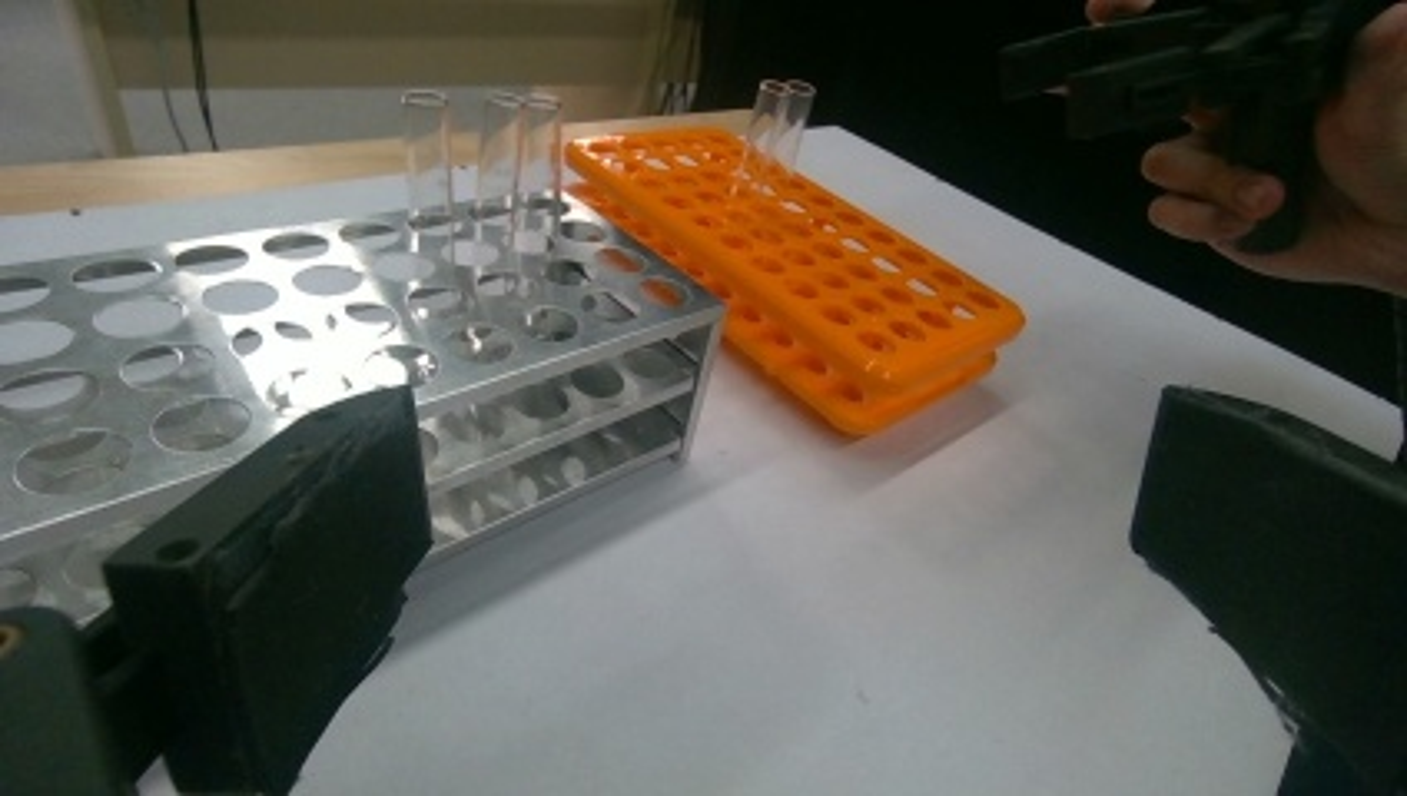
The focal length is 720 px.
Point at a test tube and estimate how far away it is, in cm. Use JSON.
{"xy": [423, 104], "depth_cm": 23.0}
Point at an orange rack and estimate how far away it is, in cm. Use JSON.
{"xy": [861, 323], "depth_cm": 31.3}
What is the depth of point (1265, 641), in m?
0.075
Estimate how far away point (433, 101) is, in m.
0.233
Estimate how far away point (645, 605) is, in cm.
23.7
